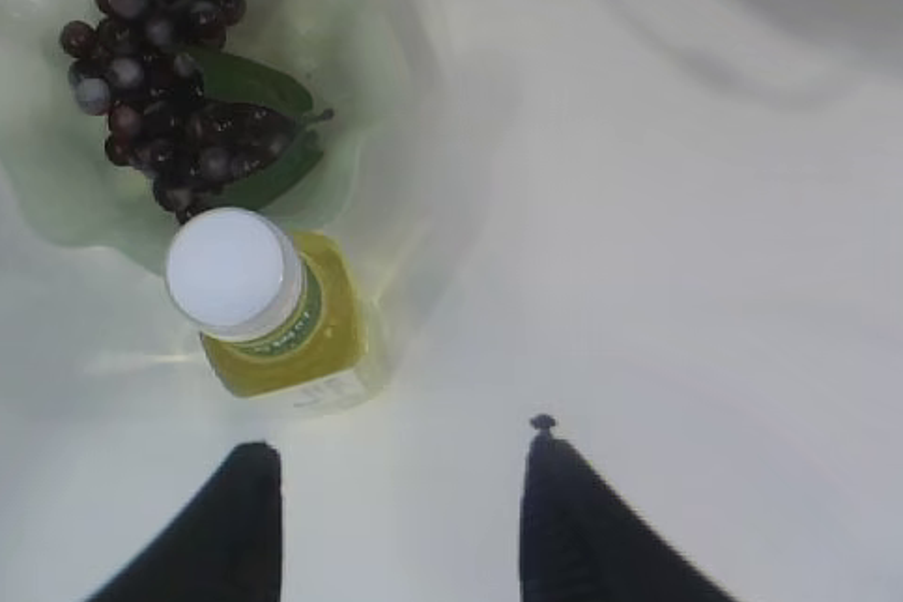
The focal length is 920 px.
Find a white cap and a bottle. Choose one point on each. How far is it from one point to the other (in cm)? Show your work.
White cap: at (236, 268), depth ≈ 28.2 cm
Bottle: at (268, 296), depth ≈ 28.0 cm
Gap in the image plane ≈ 1.3 cm
Depth gap = 28.2 − 28.0 = 0.2 cm
Total distance = √(gap in the image plane² + depth gap²) = √(1.3² + 0.2²) = 1.3 cm
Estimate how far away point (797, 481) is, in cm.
44.5
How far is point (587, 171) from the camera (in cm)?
49.1
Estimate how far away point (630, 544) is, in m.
0.09
